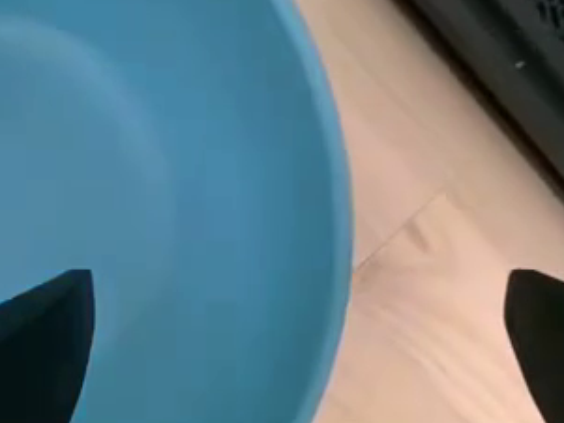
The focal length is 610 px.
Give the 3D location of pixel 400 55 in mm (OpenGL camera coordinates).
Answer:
(32, 43, -169)

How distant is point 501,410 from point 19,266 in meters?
0.147

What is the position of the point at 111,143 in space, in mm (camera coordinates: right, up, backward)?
(-47, 19, -162)

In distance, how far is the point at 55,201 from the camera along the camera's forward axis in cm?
16.2

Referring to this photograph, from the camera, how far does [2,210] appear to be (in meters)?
0.160

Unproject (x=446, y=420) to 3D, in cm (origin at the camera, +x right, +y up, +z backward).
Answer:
(4.9, -6.2, -18.6)

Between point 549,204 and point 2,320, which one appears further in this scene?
point 549,204

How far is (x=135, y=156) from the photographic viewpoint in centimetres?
16.3

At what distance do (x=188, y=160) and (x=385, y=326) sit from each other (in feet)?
0.245

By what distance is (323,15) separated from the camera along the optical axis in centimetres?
16.5

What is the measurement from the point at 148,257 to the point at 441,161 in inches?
3.40

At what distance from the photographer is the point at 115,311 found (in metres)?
0.167

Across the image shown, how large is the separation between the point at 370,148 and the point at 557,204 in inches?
2.29

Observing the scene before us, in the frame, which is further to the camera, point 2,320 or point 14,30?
point 14,30

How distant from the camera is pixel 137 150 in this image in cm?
16.2

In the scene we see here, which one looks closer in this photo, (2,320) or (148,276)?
(2,320)

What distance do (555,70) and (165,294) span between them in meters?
0.122

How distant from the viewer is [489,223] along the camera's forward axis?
0.179 metres

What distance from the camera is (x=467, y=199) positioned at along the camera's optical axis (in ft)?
0.581

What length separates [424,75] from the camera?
0.171 metres
